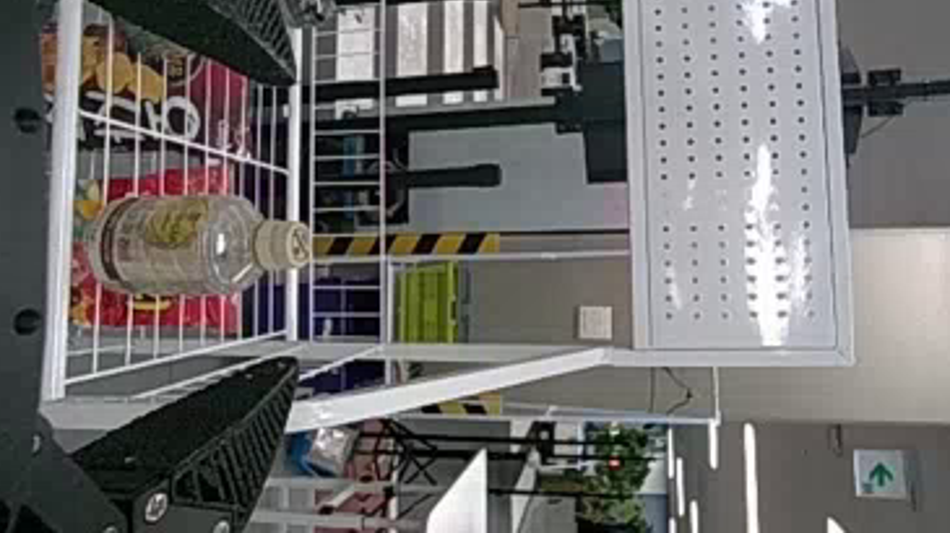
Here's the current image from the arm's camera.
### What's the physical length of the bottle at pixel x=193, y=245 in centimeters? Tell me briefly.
The maximum extent of the bottle at pixel x=193, y=245 is roughly 13.6 centimeters.

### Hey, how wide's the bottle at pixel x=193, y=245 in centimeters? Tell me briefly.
The span of the bottle at pixel x=193, y=245 from edge to edge is 6.0 centimeters.

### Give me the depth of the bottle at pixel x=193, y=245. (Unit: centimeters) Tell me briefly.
Along the camera's viewing axis, the bottle at pixel x=193, y=245 is 32.9 centimeters out.

